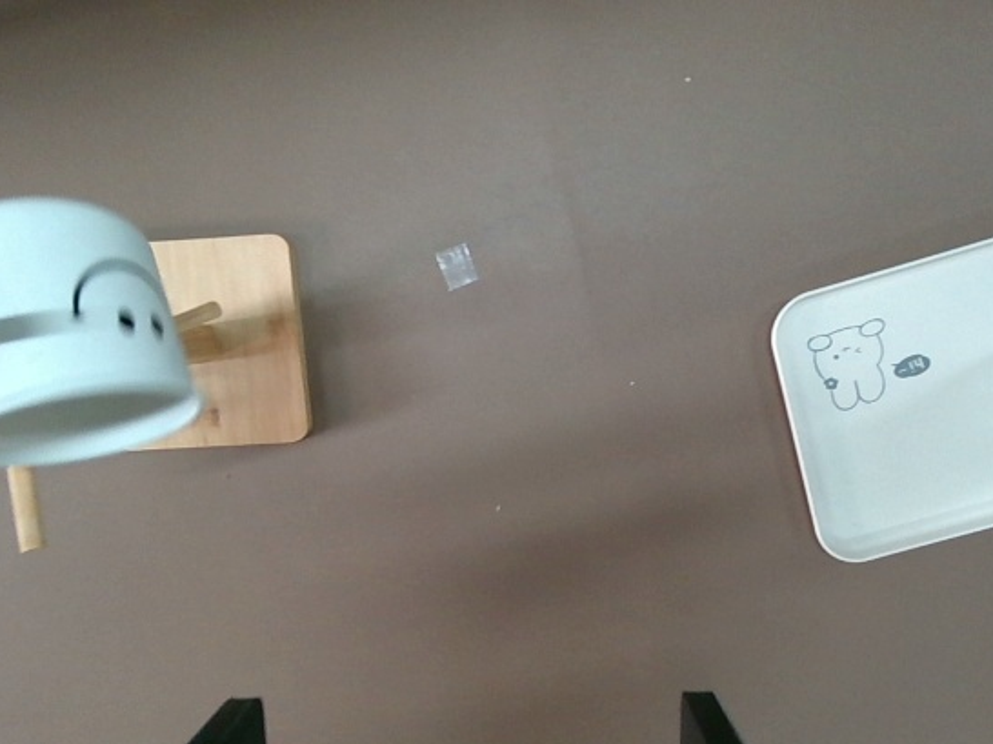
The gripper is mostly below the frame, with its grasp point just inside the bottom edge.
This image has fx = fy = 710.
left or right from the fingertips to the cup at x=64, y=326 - left
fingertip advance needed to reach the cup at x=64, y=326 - 4.3 inches
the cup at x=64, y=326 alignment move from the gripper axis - 6.4 inches to the left / 3.9 inches up
